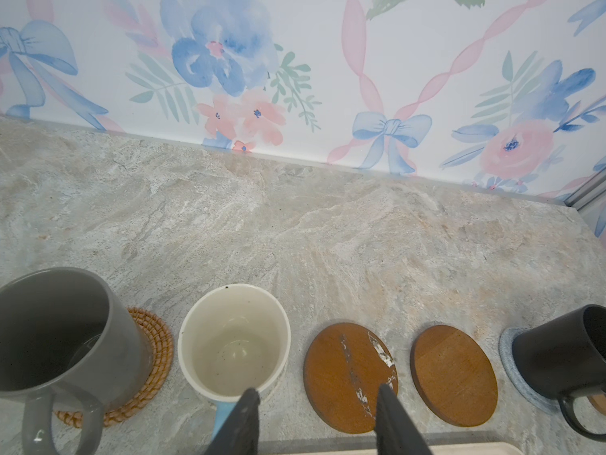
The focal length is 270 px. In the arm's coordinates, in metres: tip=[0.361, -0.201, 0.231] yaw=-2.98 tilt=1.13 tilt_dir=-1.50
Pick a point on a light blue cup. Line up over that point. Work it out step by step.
Light blue cup: at (237, 348)
Spot straight below the gripper: (265, 445)
Offset right in the picture ≈ -0.039 m
Offset up in the picture ≈ 0.081 m
Picture right, in the arm's axes = (cos(yaw), sin(yaw)) = (cos(-2.98), sin(-2.98)) = (-0.987, -0.161)
Picture up, in the arm's axes = (-sin(yaw), cos(yaw)) = (0.161, -0.987)
Move = offset right * picture right + offset up * picture up = -0.039 * (-0.987, -0.161) + 0.081 * (0.161, -0.987) = (0.052, -0.074) m
Target = tip + move = (0.361, -0.201) + (0.052, -0.074) = (0.413, -0.275) m
Length of the move = sqrt(0.052^2 + (-0.074)^2) = 0.090 m
Lined up to begin with (within 0.02 m)? 0.090 >= 0.02, so no
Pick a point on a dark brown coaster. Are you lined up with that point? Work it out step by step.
Dark brown coaster: at (349, 361)
Spot straight below the gripper: (265, 445)
Offset right in the picture ≈ 0.088 m
Offset up in the picture ≈ 0.074 m
Picture right, in the arm's axes = (cos(yaw), sin(yaw)) = (cos(-2.98), sin(-2.98)) = (-0.987, -0.161)
Picture up, in the arm's axes = (-sin(yaw), cos(yaw)) = (0.161, -0.987)
Move = offset right * picture right + offset up * picture up = 0.088 * (-0.987, -0.161) + 0.074 * (0.161, -0.987) = (-0.075, -0.087) m
Target = tip + move = (0.361, -0.201) + (-0.075, -0.087) = (0.286, -0.288) m
Length of the move = sqrt((-0.075)^2 + (-0.087)^2) = 0.115 m
Lined up (within 0.02 m)? 0.115 >= 0.02, so no
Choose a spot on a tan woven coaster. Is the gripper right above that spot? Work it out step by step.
Tan woven coaster: at (148, 321)
Spot straight below the gripper: (265, 445)
Offset right in the picture ≈ -0.139 m
Offset up in the picture ≈ 0.105 m
Picture right, in the arm's axes = (cos(yaw), sin(yaw)) = (cos(-2.98), sin(-2.98)) = (-0.987, -0.161)
Picture up, in the arm's axes = (-sin(yaw), cos(yaw)) = (0.161, -0.987)
Move = offset right * picture right + offset up * picture up = -0.139 * (-0.987, -0.161) + 0.105 * (0.161, -0.987) = (0.154, -0.081) m
Target = tip + move = (0.361, -0.201) + (0.154, -0.081) = (0.515, -0.282) m
Length of the move = sqrt(0.154^2 + (-0.081)^2) = 0.174 m
Lined up (within 0.02 m)? 0.174 >= 0.02, so no
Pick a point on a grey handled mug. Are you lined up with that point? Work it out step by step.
Grey handled mug: at (52, 348)
Spot straight below the gripper: (265, 445)
Offset right in the picture ≈ -0.193 m
Offset up in the picture ≈ 0.062 m
Picture right, in the arm's axes = (cos(yaw), sin(yaw)) = (cos(-2.98), sin(-2.98)) = (-0.987, -0.161)
Picture up, in the arm's axes = (-sin(yaw), cos(yaw)) = (0.161, -0.987)
Move = offset right * picture right + offset up * picture up = -0.193 * (-0.987, -0.161) + 0.062 * (0.161, -0.987) = (0.200, -0.030) m
Target = tip + move = (0.361, -0.201) + (0.200, -0.030) = (0.561, -0.231) m
Length of the move = sqrt(0.200^2 + (-0.030)^2) = 0.202 m
Lined up (within 0.02 m)? 0.202 >= 0.02, so no
